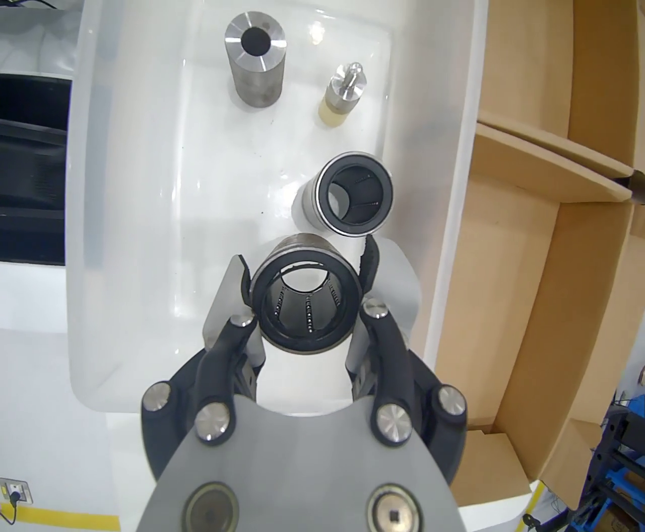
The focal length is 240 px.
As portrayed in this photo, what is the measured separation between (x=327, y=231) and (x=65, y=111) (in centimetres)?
60.0

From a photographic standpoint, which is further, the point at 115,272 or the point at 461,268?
the point at 461,268

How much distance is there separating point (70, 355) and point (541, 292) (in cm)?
41.5

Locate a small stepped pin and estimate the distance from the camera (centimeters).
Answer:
[345, 92], 16.0 centimeters

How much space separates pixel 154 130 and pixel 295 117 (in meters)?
0.11

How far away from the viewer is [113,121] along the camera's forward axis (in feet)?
0.56

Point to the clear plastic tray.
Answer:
[126, 211]

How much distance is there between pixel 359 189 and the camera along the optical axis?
18.2cm

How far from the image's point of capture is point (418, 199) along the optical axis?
0.16 meters

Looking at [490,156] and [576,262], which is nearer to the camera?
[490,156]

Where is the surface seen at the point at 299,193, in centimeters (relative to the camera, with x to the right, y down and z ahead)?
(-1.7, -5.6, 21.1)

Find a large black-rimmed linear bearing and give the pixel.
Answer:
[305,308]

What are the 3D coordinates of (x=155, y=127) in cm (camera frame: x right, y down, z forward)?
(-12.8, -10.2, 18.2)

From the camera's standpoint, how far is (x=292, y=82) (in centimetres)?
19.6

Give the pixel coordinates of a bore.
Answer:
[256, 42]

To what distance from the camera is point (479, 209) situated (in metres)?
0.24

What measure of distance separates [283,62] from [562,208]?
12.75 inches

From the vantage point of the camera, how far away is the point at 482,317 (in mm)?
263

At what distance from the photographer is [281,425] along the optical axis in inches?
2.28

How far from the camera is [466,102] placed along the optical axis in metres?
0.12

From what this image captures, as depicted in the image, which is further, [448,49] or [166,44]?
[166,44]
